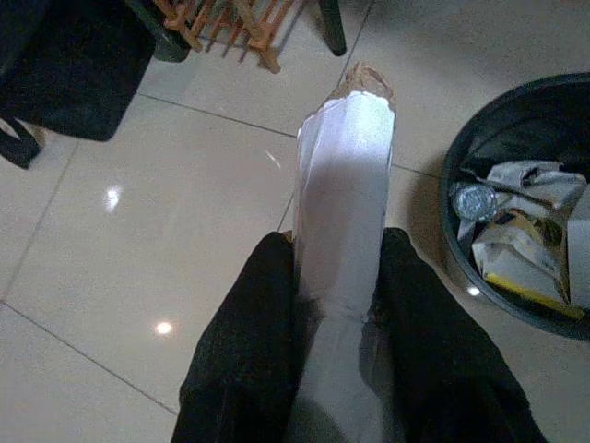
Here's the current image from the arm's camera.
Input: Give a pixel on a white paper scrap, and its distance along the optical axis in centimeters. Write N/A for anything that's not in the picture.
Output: (343, 194), 7.5 cm
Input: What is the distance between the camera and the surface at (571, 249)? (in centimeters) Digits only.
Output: 37.4
